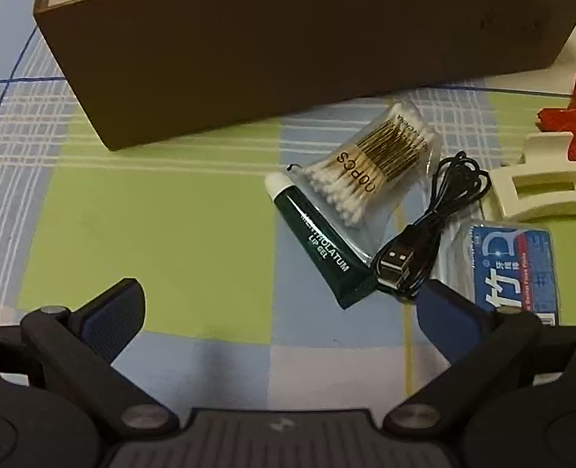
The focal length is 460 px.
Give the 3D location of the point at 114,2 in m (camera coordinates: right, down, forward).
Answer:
(-0.077, -0.099, 0.173)

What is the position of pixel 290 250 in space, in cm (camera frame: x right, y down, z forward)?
(0.1, 0.9, 25.0)

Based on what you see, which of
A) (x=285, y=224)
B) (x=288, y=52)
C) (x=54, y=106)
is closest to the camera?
(x=288, y=52)

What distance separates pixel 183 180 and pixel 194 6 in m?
0.108

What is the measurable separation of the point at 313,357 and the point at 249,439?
6.76 inches

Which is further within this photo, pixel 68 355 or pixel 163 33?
pixel 163 33

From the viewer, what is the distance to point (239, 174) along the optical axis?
269 millimetres

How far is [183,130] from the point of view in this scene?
0.274 m

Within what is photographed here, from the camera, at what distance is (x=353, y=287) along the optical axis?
23.3cm

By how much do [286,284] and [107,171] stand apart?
13.1 centimetres

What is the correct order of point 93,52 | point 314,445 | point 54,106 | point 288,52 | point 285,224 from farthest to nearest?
point 54,106, point 285,224, point 288,52, point 93,52, point 314,445

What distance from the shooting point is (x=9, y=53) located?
0.311m

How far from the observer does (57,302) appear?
235 mm

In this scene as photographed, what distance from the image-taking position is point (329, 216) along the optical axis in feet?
0.804

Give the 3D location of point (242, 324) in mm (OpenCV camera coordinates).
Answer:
(-23, 47, 234)

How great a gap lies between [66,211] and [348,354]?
7.21 inches

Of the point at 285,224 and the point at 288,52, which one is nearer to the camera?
the point at 288,52

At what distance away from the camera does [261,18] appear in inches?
8.06

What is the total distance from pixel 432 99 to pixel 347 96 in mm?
61

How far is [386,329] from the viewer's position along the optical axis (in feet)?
0.762

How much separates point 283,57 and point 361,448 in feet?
0.712

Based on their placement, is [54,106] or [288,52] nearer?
[288,52]

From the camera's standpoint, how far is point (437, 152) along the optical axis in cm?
25.8
